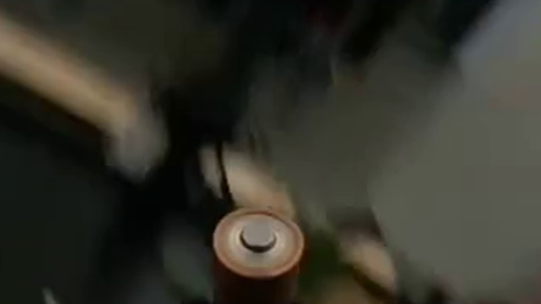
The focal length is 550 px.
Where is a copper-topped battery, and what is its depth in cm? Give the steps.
Location: (256, 235)
Endpoints: (215, 269), (298, 269)
Size in the image = 298 - 215 = 83 px
Physical size: about 1.3 cm
Depth = focal length * physical size / size in the image = 550 * 1.3 / 83 = 8.6 cm
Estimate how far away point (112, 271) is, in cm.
54.8
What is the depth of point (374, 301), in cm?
63.7
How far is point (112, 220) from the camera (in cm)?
60.4
